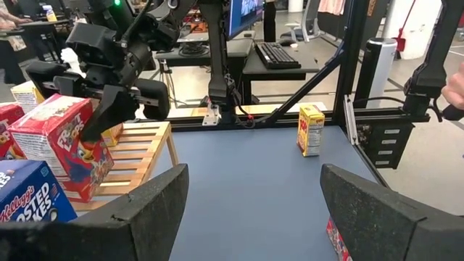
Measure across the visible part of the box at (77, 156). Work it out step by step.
True span ≈ 11.9 cm
Edges: (41, 104), (97, 186)
Span in the image = sqrt((97 - 41)^2 + (186 - 104)^2) = 99 px
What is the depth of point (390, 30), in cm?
357.3
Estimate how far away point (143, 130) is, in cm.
47.3
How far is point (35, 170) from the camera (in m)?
0.188
